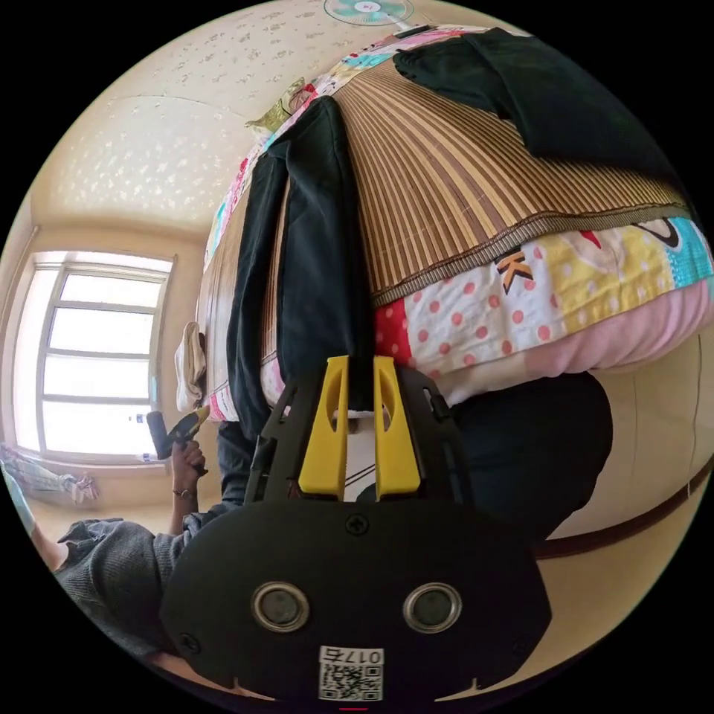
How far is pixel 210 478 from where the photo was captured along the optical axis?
1.49m

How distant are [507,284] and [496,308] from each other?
19 mm

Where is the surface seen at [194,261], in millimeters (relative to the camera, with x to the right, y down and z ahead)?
(-1644, -1060, 1562)

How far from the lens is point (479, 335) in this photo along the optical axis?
0.446 ft

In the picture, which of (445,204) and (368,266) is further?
(368,266)

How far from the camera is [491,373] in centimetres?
13.7

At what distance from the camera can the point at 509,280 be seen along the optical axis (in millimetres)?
116

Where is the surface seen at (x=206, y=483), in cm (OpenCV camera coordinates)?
(-139.9, 106.8, 145.3)

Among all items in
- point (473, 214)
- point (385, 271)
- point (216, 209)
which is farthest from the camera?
point (216, 209)

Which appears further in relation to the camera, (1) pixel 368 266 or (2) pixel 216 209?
(2) pixel 216 209

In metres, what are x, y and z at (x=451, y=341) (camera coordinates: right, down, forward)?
(0.070, -0.019, 0.148)

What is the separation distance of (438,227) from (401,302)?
0.244 feet

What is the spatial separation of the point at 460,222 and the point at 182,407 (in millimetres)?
1325

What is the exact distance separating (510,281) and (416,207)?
0.11m

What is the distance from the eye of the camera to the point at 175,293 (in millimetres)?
1454

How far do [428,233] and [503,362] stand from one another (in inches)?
4.79

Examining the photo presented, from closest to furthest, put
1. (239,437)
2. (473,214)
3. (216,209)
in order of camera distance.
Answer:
1. (473,214)
2. (239,437)
3. (216,209)

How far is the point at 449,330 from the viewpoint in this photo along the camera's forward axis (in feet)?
0.48

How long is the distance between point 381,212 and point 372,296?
9.8 centimetres

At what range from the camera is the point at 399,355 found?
6.86 inches

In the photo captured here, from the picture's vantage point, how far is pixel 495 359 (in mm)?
132

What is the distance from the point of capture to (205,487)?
143.5 cm

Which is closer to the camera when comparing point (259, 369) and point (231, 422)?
point (259, 369)
